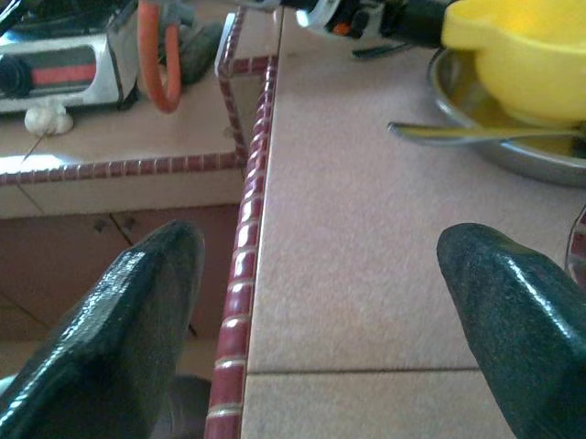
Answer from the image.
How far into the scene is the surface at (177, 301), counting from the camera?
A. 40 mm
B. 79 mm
B.
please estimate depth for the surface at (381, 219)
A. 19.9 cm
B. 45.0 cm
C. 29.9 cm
A.
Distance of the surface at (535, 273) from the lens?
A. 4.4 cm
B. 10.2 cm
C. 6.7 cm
C.
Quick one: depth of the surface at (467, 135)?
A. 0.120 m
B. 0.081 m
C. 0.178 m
C.
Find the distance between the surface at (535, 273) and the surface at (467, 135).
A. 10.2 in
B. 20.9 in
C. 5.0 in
C.
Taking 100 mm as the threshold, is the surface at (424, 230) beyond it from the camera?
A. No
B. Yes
B.
